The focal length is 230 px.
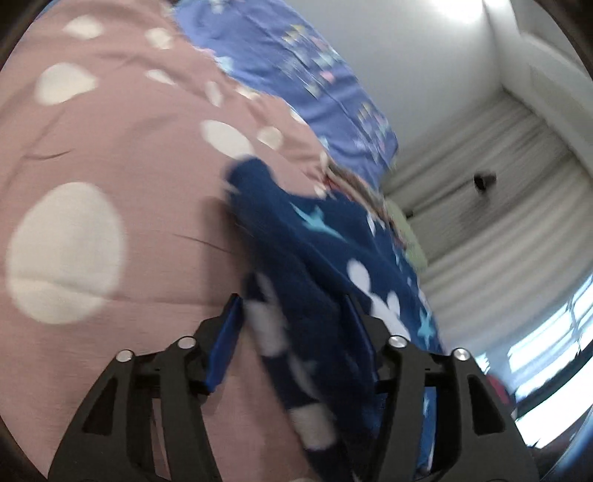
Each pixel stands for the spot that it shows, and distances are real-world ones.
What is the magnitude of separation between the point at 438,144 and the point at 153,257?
1958 mm

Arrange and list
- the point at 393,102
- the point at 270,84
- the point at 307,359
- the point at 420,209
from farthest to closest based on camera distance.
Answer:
the point at 420,209
the point at 393,102
the point at 270,84
the point at 307,359

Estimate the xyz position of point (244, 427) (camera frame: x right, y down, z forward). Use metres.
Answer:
(-0.025, 0.093, 0.083)

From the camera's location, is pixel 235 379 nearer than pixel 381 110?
Yes

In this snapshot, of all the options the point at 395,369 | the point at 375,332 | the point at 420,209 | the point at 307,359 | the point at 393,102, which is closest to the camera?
the point at 395,369

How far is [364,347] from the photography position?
84mm

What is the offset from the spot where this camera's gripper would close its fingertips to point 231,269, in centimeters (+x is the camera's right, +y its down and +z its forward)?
(-3.9, -1.6, 1.0)

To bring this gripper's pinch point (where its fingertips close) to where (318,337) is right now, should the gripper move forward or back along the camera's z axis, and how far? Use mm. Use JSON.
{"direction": "back", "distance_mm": 22}

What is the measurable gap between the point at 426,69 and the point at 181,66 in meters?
1.52

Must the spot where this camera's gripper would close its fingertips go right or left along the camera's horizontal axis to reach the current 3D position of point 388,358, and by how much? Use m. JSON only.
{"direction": "right", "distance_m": 0.035}

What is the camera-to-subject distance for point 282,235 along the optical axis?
0.433ft

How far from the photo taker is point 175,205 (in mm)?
130

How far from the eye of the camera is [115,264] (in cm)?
8.2

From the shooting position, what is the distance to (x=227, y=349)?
0.277 ft

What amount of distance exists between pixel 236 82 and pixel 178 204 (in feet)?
2.01

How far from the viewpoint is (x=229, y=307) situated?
0.332ft

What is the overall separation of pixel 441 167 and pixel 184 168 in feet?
5.84

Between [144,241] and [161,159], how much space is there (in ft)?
0.23

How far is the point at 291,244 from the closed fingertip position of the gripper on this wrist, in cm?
3.2

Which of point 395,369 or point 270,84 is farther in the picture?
point 270,84

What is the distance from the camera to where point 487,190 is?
3.622 ft

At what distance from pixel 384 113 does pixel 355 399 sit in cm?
158.4

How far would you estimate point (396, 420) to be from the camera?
0.136 ft

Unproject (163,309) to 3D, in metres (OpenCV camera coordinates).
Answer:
(-0.062, 0.033, 0.092)

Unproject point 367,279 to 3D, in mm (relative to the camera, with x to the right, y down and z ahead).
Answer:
(57, 31, 172)

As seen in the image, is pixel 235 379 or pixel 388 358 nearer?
pixel 388 358

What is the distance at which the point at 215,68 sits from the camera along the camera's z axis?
17.54 inches
